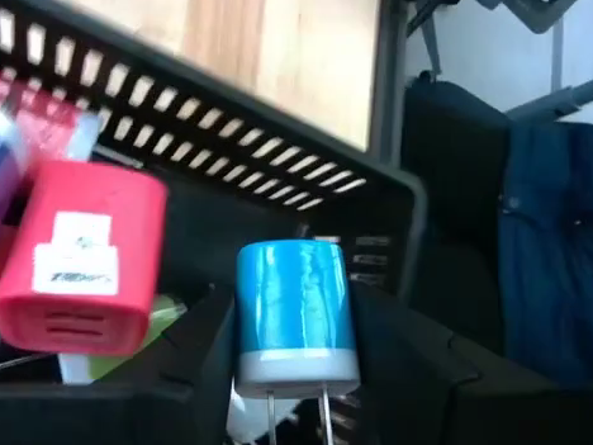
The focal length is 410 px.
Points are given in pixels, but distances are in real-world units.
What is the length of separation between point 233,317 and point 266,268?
1.6cm

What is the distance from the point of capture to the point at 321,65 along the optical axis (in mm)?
198

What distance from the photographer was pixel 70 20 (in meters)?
0.092

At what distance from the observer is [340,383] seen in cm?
9.3

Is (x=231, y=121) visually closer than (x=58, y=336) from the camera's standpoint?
No

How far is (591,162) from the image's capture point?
54.0cm

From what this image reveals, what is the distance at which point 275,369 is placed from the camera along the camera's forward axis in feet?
0.291

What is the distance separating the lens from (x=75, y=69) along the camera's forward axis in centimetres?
10.3

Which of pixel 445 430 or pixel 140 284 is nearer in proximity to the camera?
pixel 445 430

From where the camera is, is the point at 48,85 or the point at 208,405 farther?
the point at 48,85

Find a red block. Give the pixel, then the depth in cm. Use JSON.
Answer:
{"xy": [77, 273], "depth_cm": 8.4}

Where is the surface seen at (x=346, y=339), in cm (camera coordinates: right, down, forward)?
(1.1, 2.7, 9.5)

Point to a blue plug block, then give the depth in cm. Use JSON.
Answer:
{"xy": [292, 309], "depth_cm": 9.4}

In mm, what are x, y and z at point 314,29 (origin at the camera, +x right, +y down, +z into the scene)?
(8, -92, 198)

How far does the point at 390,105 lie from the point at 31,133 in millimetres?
172

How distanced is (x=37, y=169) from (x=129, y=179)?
2.3 centimetres

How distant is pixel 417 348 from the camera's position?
7.2cm

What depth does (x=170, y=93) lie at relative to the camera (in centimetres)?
11.4

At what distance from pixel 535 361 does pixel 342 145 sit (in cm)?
49.2

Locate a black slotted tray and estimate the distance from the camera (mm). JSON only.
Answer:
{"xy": [267, 159], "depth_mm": 138}
